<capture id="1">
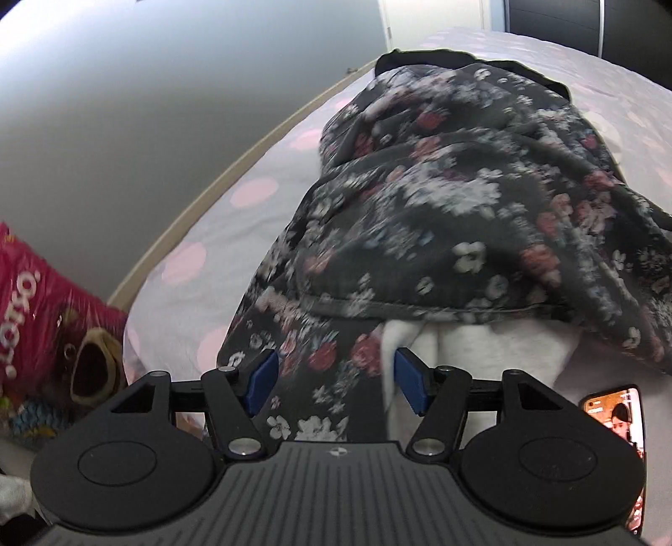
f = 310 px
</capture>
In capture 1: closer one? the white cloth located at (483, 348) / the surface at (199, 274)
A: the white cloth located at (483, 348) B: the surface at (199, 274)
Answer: A
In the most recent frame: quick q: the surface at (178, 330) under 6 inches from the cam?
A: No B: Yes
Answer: A
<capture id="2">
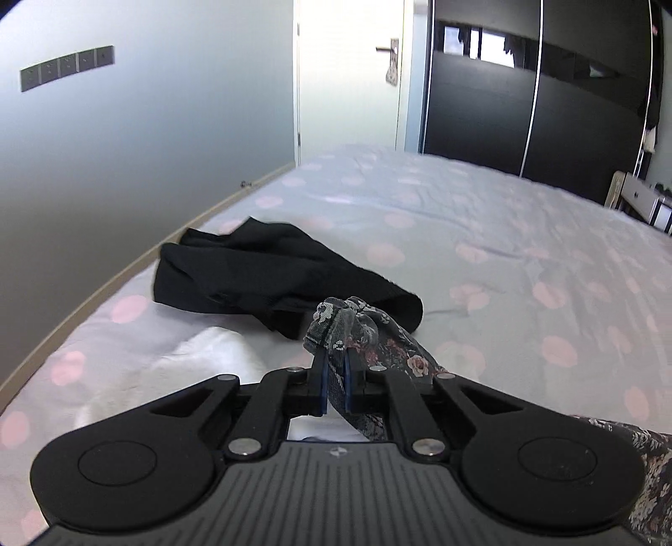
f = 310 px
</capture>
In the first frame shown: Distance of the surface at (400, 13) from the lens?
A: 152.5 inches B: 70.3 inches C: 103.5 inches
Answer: B
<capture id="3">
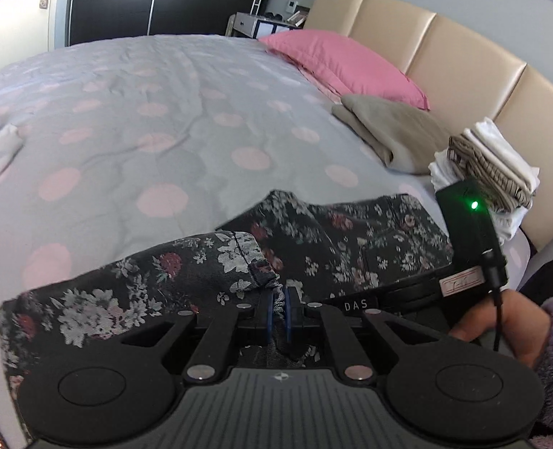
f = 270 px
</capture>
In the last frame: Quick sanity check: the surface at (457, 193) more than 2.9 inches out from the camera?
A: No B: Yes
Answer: B
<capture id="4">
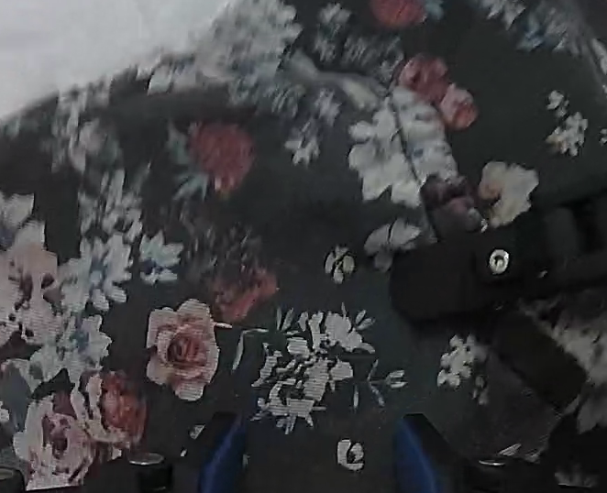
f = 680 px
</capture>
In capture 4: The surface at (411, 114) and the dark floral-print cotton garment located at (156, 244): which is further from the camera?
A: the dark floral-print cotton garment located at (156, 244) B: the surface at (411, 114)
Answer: B
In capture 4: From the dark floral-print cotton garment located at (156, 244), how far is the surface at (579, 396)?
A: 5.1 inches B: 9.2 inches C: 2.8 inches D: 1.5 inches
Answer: A
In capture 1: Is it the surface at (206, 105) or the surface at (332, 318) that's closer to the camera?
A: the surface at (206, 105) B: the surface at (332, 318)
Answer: B
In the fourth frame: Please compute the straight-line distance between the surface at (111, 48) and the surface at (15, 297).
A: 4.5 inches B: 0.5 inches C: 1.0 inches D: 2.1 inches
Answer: A
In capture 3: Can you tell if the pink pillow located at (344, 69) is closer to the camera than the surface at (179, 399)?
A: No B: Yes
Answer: A
